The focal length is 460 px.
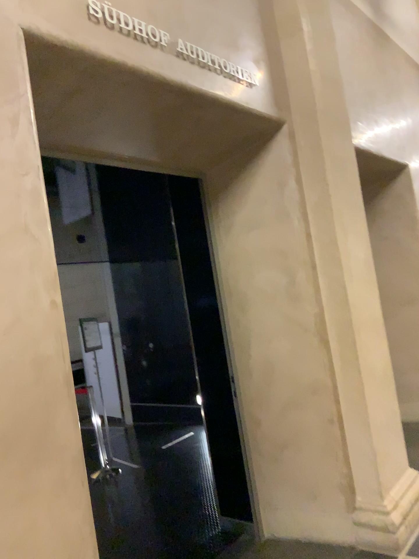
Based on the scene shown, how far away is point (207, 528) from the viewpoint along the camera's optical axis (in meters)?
3.28

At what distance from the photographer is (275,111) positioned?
2.92 metres

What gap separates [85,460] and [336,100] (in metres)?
2.74

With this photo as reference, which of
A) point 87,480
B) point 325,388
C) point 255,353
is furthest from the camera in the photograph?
point 255,353

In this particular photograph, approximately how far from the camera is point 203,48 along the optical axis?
2.43 meters

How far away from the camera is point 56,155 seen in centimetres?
239

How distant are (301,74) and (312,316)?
5.24 ft

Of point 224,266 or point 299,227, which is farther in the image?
point 224,266

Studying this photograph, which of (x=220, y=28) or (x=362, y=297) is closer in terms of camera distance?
(x=220, y=28)

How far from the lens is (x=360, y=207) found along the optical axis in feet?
10.8

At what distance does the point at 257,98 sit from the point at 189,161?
570 millimetres

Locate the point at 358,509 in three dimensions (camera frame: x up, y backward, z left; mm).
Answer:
(-1485, -2922, -943)

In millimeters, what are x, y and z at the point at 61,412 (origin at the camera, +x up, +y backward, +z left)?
(-456, -1518, 483)

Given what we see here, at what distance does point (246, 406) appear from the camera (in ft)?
10.4

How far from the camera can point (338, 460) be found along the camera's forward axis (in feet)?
9.66

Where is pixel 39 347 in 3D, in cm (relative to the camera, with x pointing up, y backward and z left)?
(-24, -150, 55)

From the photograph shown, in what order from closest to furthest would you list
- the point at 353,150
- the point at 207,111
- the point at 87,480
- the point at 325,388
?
the point at 87,480, the point at 207,111, the point at 325,388, the point at 353,150

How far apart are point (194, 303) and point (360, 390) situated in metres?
1.27

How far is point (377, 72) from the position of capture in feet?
14.9

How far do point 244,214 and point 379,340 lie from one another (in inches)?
50.2

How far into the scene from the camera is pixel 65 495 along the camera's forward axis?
1.50 metres

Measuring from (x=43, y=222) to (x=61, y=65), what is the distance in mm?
715

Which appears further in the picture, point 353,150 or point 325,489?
point 353,150
